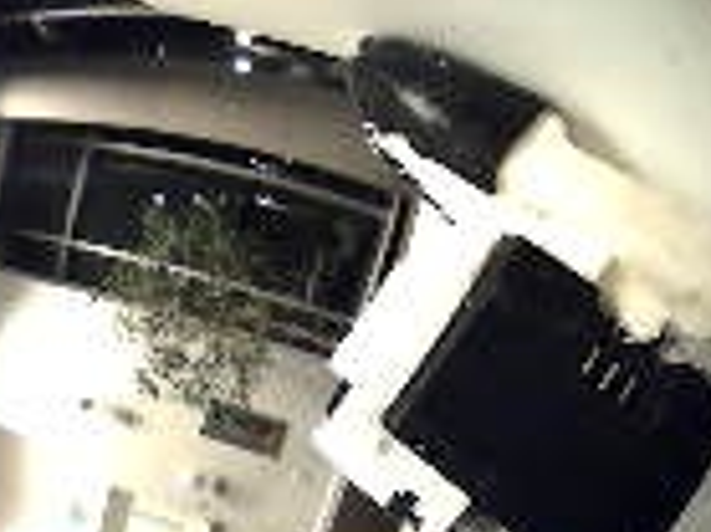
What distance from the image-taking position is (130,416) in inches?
117.42

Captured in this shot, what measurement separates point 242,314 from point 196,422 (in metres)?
1.423

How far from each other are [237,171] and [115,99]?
140.5 cm

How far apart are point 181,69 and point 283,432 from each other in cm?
308.3

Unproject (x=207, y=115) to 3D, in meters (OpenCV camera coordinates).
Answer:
(-0.956, -1.104, 2.613)

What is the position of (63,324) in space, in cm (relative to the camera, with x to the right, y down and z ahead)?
(-276.5, 42.3, 304.9)

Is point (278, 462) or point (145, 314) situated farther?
point (278, 462)

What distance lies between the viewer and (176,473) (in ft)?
9.681

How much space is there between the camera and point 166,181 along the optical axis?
3.705 metres

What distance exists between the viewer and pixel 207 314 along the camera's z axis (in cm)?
231.5

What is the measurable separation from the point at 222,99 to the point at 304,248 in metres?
1.726

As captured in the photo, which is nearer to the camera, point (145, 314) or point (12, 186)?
point (145, 314)

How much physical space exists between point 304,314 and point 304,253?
0.613 meters

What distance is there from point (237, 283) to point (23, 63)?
2.665 metres

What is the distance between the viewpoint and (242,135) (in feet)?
8.732

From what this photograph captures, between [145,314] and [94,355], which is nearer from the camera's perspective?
[145,314]

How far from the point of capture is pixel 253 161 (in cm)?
382.0

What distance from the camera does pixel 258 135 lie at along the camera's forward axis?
2.673 m

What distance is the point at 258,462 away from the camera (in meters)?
3.143

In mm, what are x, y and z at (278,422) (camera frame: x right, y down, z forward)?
(-651, 1384, 3261)

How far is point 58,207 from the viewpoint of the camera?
3.398 metres
